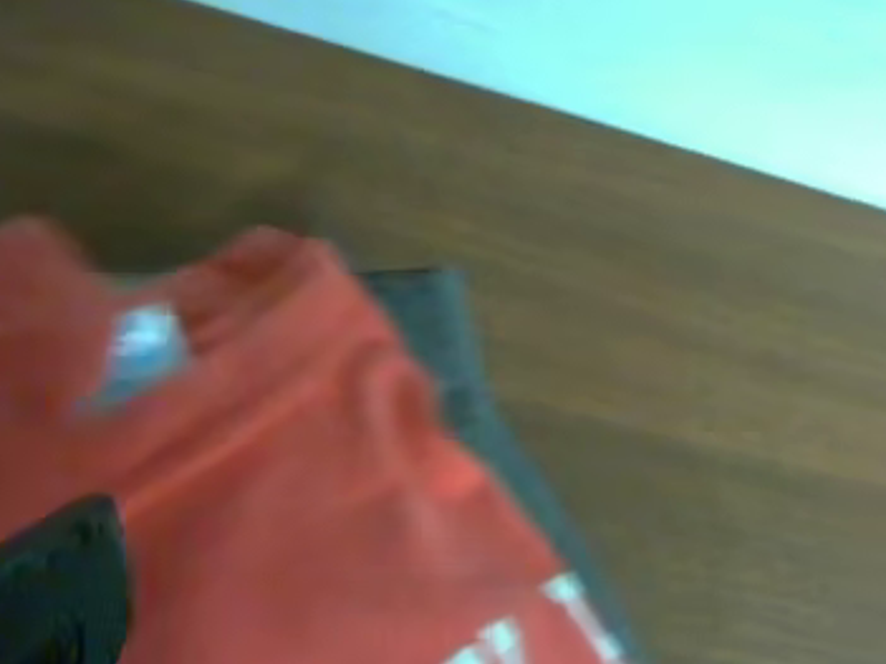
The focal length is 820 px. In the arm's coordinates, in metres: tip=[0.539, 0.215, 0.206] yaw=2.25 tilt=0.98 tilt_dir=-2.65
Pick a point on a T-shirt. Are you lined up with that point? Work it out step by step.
T-shirt: pixel (347, 571)
Where the gripper would land if lowered straight down: (412, 601)
Offset right in the picture ≈ -0.015 m
Offset up in the picture ≈ 0.006 m
Picture right, in the arm's axes = (cos(yaw), sin(yaw)) = (cos(2.25), sin(2.25)) = (-0.628, 0.778)
Picture up, in the arm's axes = (-sin(yaw), cos(yaw)) = (-0.778, -0.628)
Move = offset right × picture right + offset up × picture up = -0.015 × (-0.628, 0.778) + 0.006 × (-0.778, -0.628) = (0.005, -0.015) m
Target = tip + move = (0.539, 0.215) + (0.005, -0.015) = (0.544, 0.200) m
Distance to move = √(0.005² + (-0.015)²) = 0.016 m
Lined up (within 0.02 m)? 0.016 < 0.02, so yes
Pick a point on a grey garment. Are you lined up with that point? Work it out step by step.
Grey garment: pixel (420, 296)
Where the gripper would land if lowered straight down: (412, 601)
Offset right in the picture ≈ 0.003 m
Offset up in the picture ≈ 0.091 m
Picture right, in the arm's axes = (cos(yaw), sin(yaw)) = (cos(2.25), sin(2.25)) = (-0.628, 0.778)
Picture up, in the arm's axes = (-sin(yaw), cos(yaw)) = (-0.778, -0.628)
Move = offset right × picture right + offset up × picture up = 0.003 × (-0.628, 0.778) + 0.091 × (-0.778, -0.628) = (-0.073, -0.055) m
Target = tip + move = (0.539, 0.215) + (-0.073, -0.055) = (0.466, 0.160) m
Distance to move = √((-0.073)² + (-0.055)²) = 0.091 m
Lined up (within 0.02 m)? 0.091 ≥ 0.02, so no
